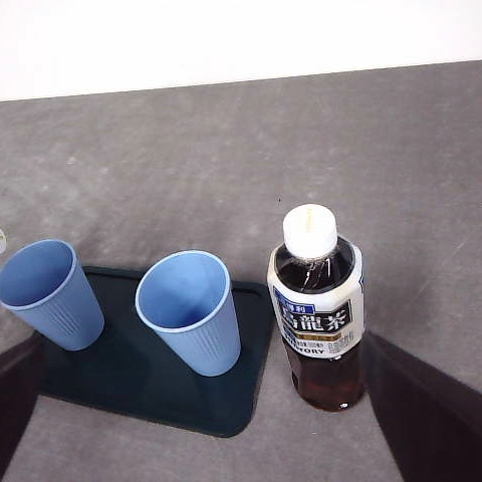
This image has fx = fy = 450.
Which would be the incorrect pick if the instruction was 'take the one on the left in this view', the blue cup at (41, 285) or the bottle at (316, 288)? the bottle
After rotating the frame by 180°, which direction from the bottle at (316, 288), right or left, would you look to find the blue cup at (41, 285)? right
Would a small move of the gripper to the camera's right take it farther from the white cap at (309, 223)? no
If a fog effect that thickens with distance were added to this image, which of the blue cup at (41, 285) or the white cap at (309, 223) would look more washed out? the blue cup
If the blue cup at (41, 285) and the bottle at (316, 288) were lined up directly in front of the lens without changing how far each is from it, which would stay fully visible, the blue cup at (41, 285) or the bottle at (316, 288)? the bottle
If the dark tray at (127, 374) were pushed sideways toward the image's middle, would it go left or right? right
